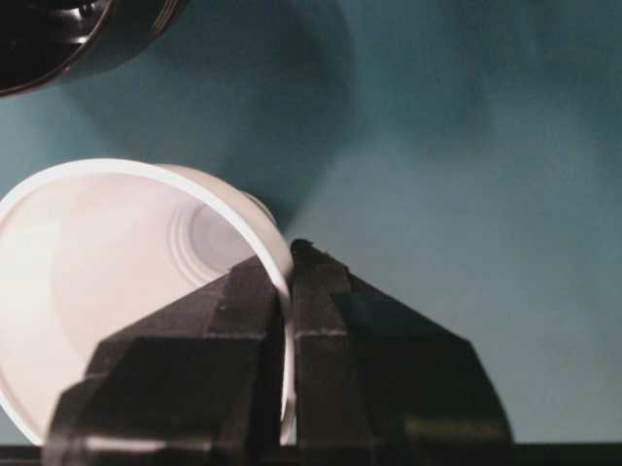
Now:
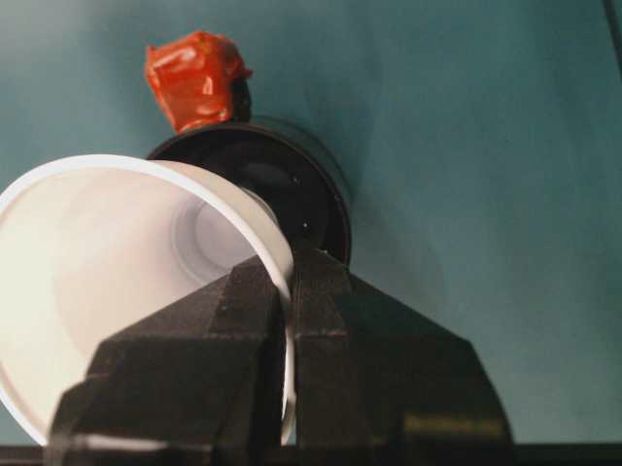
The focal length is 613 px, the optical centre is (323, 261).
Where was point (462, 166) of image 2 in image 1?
out of view
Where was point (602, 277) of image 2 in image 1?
[575, 14]
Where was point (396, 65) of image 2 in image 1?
out of view
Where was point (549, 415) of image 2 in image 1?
[515, 223]
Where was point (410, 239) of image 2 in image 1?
out of view
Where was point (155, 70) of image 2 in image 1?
out of view
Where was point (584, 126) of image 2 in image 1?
out of view
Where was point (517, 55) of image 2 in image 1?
out of view
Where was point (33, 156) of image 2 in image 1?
out of view
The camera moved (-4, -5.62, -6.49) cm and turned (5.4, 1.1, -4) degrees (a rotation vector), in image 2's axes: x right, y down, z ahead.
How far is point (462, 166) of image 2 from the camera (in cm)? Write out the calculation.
Same point in image 1: out of view, so can't triangulate
Depth ≈ 23.8 cm
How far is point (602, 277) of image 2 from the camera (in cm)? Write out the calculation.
Same point in image 1: (575, 14)
Lens distortion: small
Without the rotation = (575, 14) rotated by (-5.4, -1.1, 4) degrees = (568, 97)
Disparity in y = 97 - 277 = -180 px
Pixels from centre = 97 - 261 = -164 px
Depth = (focal length * move down - pixels from centre * move ahead) / disparity = (613 * (-5.62) - (-164) * (-6.49)) / (-180) = (-3445.06 - 1064.36) / (-180) = -4509.42 / (-180) = 25.1 cm
